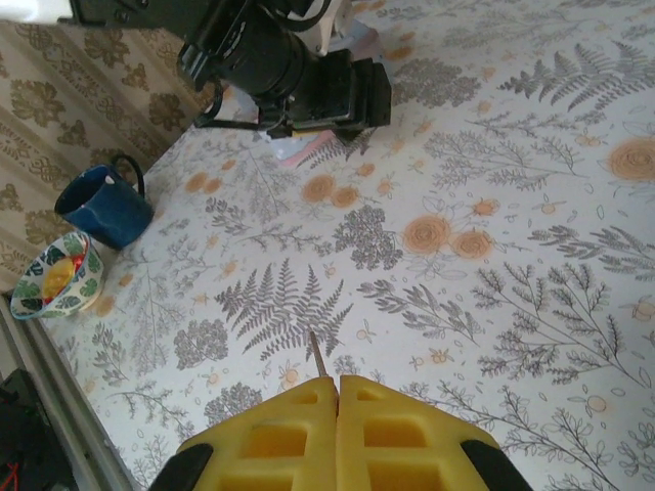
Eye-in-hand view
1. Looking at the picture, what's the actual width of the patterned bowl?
4.7in
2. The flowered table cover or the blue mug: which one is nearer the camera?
the flowered table cover
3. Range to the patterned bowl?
19.5in
